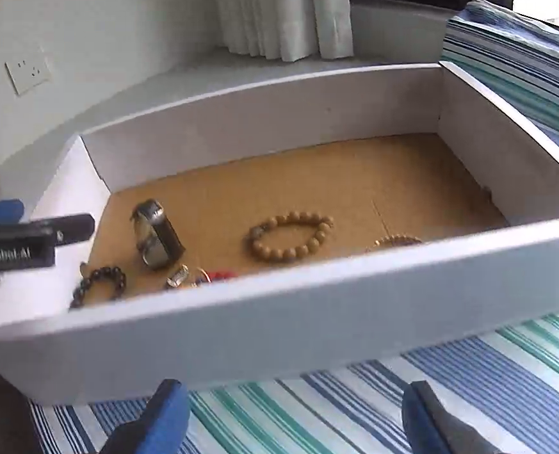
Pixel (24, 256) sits 17.2 cm from the camera.
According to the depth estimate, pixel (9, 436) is 88.3 cm from the camera.
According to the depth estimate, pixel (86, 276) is 38.1 cm from the camera.
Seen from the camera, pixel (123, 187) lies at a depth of 49.7 cm.
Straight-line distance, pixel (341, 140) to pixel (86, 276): 34.6 cm.
